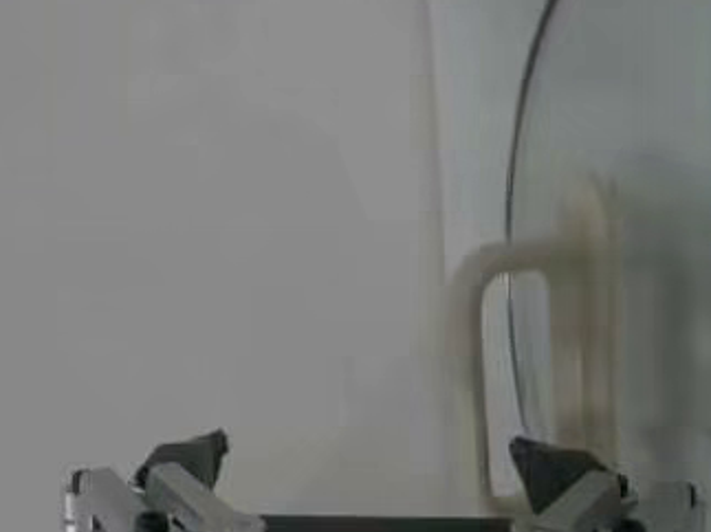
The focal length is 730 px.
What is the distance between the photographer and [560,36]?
27.1 cm

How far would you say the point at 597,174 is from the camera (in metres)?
0.26

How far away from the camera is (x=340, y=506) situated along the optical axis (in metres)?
0.55

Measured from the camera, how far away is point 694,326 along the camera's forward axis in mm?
207

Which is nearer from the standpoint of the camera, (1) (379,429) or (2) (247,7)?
(2) (247,7)

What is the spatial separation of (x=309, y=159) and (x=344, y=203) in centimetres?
3.9

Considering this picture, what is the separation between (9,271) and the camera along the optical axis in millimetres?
488

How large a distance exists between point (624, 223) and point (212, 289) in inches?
12.89

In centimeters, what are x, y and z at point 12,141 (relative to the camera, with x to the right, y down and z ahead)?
(-22.5, -8.1, 47.0)

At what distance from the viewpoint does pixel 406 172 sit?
0.50 m

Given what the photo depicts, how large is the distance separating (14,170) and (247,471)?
0.27 metres

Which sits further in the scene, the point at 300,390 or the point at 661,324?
the point at 300,390

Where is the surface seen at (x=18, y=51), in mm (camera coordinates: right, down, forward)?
(-216, -137, 458)

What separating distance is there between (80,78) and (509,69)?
11.17 inches

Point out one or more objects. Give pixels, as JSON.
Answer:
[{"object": "handle", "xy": [538, 359]}]

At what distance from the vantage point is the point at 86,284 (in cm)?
49.7

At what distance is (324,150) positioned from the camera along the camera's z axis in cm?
49.2

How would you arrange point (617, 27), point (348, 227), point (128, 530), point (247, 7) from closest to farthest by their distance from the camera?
point (128, 530), point (617, 27), point (247, 7), point (348, 227)
